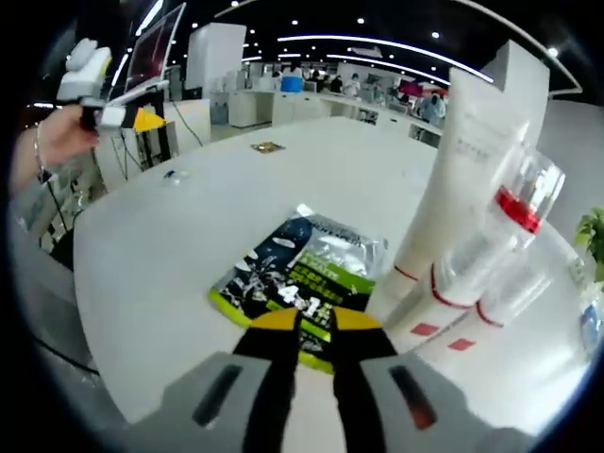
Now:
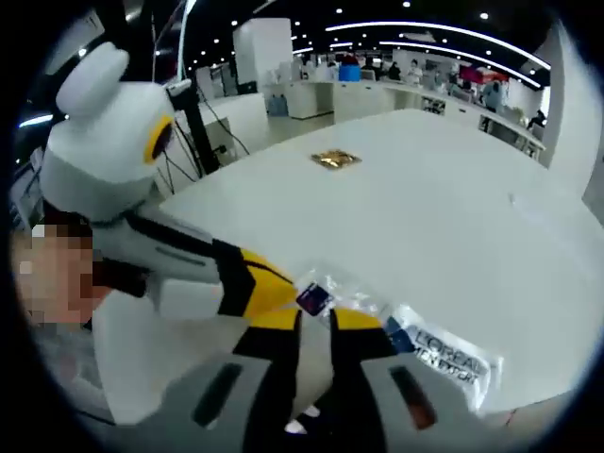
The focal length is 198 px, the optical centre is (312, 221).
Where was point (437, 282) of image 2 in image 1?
[329, 201]
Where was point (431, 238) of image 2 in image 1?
[327, 183]
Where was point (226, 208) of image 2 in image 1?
[193, 173]
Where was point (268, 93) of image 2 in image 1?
[212, 101]
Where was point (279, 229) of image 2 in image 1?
[231, 180]
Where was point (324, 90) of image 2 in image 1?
[265, 100]
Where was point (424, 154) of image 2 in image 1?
[335, 145]
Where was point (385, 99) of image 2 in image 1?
[321, 110]
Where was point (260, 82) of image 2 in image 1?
[206, 89]
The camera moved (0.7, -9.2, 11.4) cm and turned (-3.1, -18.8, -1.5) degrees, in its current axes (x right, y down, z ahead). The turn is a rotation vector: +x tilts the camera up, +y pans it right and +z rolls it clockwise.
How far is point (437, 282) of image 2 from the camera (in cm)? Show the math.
In image 1: (329, 201)
Lens distortion: too large to triangulate
Depth by eye ~ 13.7 cm
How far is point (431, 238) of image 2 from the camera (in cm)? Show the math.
In image 1: (327, 183)
Lens distortion: too large to triangulate
Depth by eye ~ 17.2 cm
